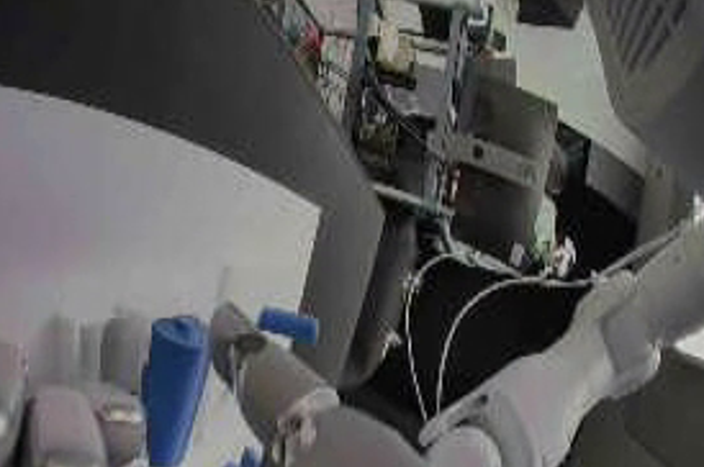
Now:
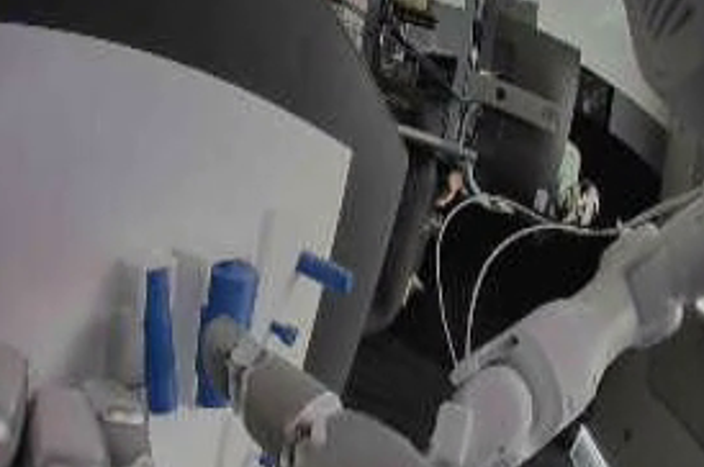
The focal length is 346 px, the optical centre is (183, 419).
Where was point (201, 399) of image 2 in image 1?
[155, 461]
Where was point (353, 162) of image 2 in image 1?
[322, 219]
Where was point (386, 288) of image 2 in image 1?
[364, 343]
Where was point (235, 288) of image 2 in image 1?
[182, 351]
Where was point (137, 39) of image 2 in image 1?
[91, 96]
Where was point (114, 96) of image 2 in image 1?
[64, 152]
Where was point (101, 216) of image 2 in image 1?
[48, 271]
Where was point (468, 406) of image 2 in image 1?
[436, 461]
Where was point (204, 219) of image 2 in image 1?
[158, 275]
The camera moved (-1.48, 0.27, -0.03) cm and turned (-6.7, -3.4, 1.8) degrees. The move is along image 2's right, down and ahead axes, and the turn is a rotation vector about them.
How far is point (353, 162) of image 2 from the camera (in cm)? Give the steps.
Same point in image 1: (322, 219)
Lens distortion: too large to triangulate
Depth by eye ≈ 29.2 cm
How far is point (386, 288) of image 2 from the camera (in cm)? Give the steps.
Same point in image 1: (364, 343)
Lens distortion: too large to triangulate
Depth by eye ≈ 131.6 cm
